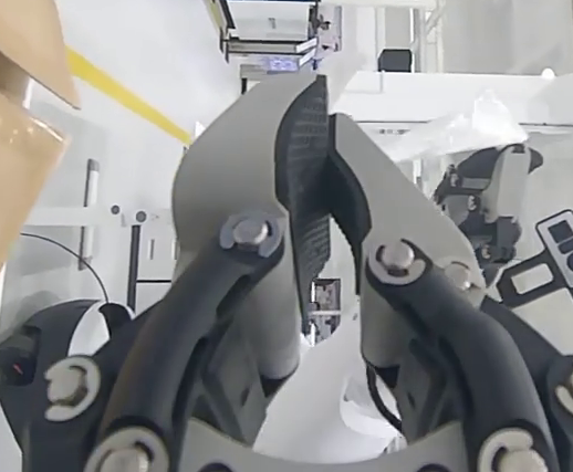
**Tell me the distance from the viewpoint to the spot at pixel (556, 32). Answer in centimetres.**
774.2 centimetres from the camera.

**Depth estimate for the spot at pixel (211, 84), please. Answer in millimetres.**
The camera is 5566 millimetres from the spot at pixel (211, 84).

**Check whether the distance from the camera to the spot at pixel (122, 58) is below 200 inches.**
Yes.

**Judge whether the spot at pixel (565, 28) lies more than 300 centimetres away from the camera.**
Yes.

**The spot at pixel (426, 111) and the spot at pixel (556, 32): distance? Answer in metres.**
Estimated: 2.562 metres.

